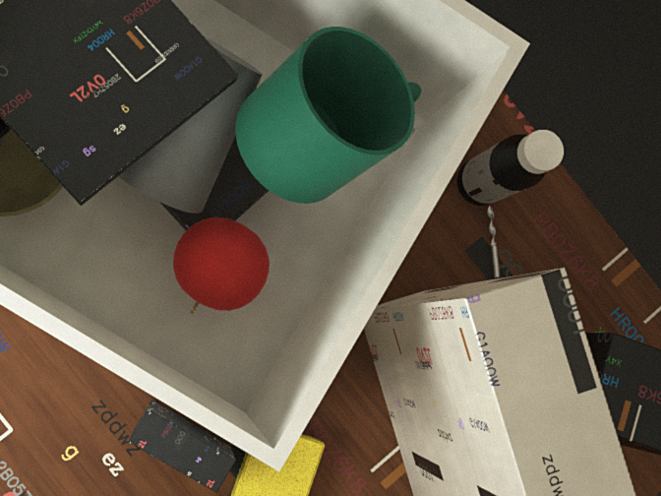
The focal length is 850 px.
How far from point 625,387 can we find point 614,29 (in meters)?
1.09

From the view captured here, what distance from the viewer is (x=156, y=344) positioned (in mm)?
683

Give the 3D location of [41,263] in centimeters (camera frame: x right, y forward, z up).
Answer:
(-23.2, 67.4, -1.2)

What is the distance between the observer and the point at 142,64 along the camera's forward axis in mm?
550

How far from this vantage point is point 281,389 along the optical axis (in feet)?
1.91

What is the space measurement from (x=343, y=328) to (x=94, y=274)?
0.893 ft

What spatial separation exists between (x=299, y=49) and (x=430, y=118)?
0.619 feet

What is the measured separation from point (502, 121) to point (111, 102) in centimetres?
36.5

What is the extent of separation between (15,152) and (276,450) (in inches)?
13.94

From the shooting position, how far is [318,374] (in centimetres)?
48.6

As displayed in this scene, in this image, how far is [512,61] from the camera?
20.70 inches

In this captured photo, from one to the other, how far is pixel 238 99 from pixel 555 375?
28.4 centimetres

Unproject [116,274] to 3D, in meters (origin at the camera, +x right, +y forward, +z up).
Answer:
(-0.174, 0.683, -0.021)

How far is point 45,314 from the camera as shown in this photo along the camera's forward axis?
0.46 metres

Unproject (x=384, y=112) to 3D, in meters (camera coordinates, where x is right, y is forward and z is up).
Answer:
(0.037, 0.588, 0.094)

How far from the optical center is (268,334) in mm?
700

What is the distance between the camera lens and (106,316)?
67.9cm

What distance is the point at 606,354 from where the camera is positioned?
0.59 m
